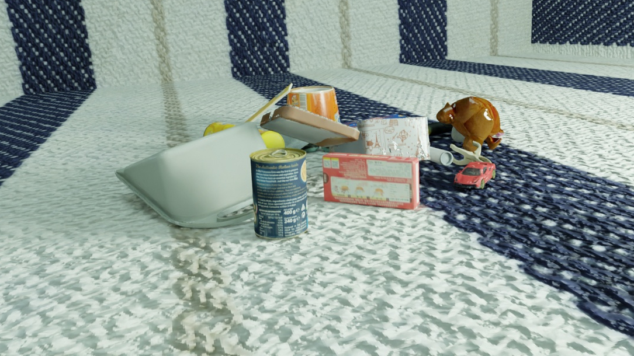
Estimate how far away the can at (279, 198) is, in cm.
73.0
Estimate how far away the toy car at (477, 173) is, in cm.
90.2
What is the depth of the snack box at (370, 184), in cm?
82.5
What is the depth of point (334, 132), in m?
0.885
